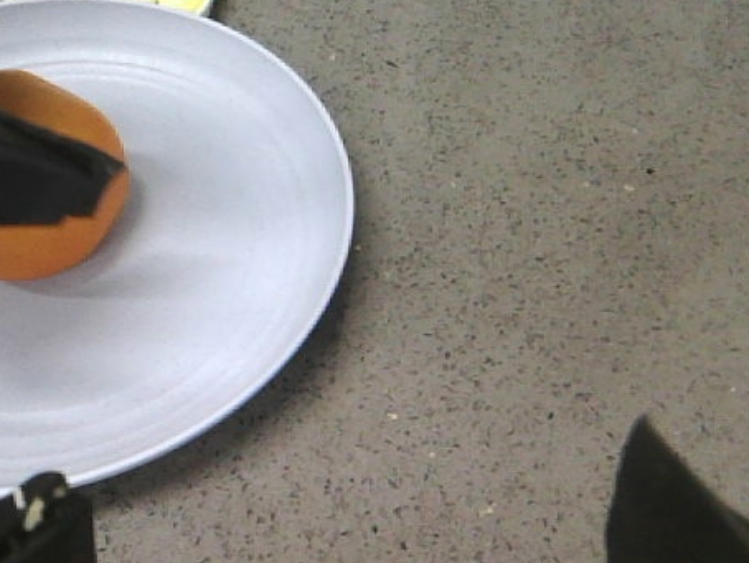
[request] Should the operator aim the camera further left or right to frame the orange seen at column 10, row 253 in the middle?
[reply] left
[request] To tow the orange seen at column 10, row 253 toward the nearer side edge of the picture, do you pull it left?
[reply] yes
